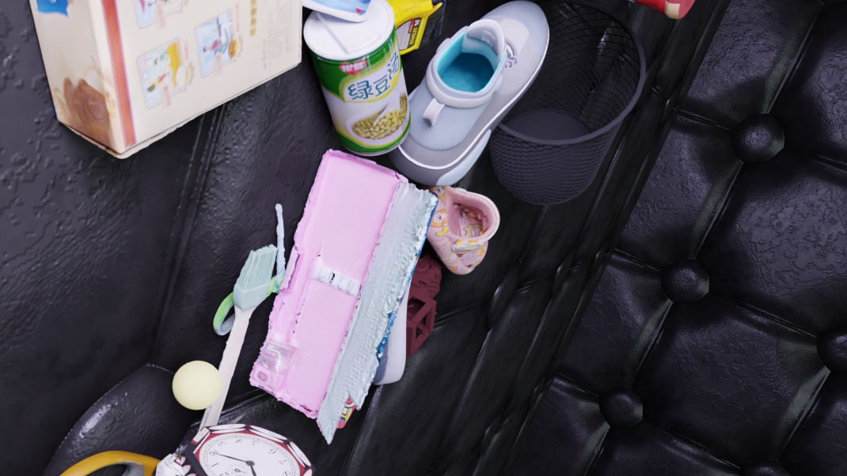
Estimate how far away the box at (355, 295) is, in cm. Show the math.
Edges: (385, 166), (303, 414)
Physical span across the line of sight ≈ 22.3 cm
Span in the image = √((385 - 303)² + (414 - 166)²) = 261 px
Focal length ≈ 730 px
Distance = focal length × physical span / span in the image = 730 × 22.3 / 261 = 62.4 cm
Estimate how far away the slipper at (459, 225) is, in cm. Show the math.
Edges: (462, 188), (462, 275)
Physical span across the line of sight ≈ 10.8 cm
Span in the image = 275 - 188 = 87 px
Distance = focal length × physical span / span in the image = 730 × 10.8 / 87 = 90.6 cm
